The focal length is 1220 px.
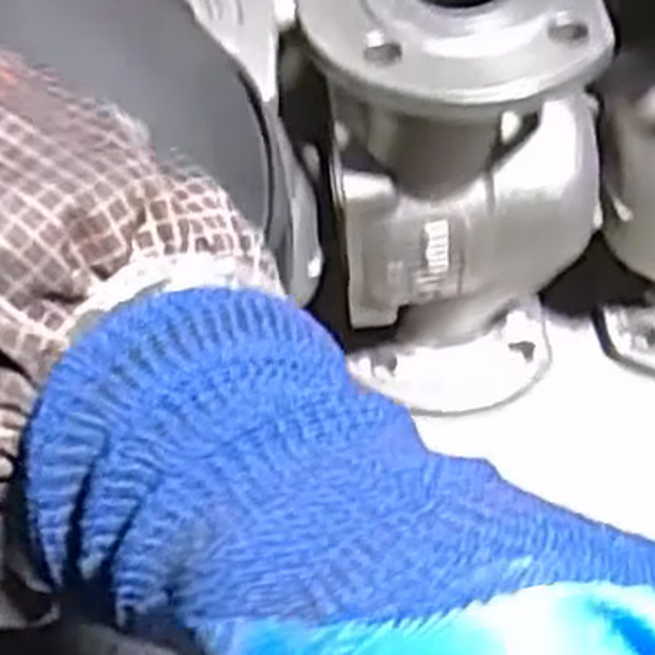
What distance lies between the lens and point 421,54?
57.0 cm

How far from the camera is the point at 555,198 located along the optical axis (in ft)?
2.16

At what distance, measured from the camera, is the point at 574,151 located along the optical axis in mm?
648

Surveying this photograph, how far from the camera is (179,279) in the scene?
0.19m

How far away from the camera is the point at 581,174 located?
65.7 cm

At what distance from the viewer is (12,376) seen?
0.594 ft

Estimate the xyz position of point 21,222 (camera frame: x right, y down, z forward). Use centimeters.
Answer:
(-4.4, -1.5, 17.6)

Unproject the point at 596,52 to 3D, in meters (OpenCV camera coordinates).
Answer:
(0.124, -0.127, 0.575)

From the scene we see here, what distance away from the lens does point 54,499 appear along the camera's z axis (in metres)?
0.18

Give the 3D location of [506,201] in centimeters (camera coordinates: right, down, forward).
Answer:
(9.6, -6.7, 66.1)

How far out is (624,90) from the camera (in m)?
0.67

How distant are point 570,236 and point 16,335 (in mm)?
536

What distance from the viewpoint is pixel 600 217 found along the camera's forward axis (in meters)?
0.69
